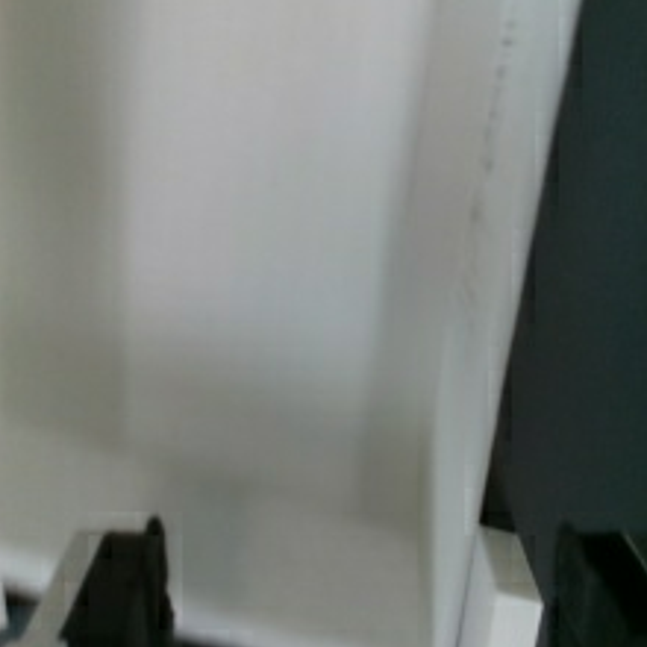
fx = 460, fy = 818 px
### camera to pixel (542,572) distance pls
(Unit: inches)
9.2 in

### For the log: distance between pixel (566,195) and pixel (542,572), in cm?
10.8 cm

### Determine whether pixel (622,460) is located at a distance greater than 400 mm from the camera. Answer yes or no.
No

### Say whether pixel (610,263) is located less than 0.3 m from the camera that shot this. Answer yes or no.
Yes

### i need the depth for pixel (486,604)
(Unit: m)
0.217 m

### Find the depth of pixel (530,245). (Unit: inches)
8.0 in

